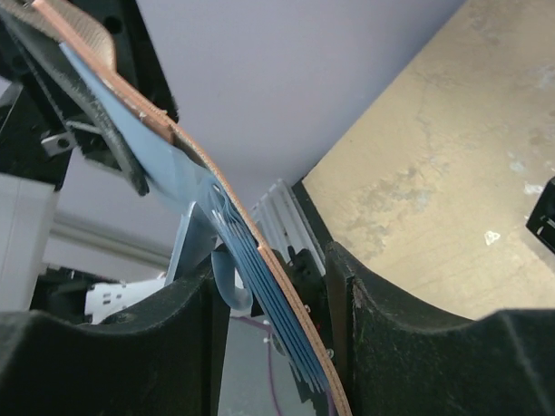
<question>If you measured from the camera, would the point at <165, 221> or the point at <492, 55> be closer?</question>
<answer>The point at <492, 55>.</answer>
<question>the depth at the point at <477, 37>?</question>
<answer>About 53 centimeters.</answer>
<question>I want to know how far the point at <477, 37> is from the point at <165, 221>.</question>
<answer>About 65 centimeters.</answer>
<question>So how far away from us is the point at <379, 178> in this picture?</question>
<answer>About 57 centimeters.</answer>
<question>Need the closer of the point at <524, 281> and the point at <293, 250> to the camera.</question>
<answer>The point at <524, 281>.</answer>
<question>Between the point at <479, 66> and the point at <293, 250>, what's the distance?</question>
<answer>About 41 centimeters.</answer>
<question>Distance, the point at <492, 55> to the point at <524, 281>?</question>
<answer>About 33 centimeters.</answer>
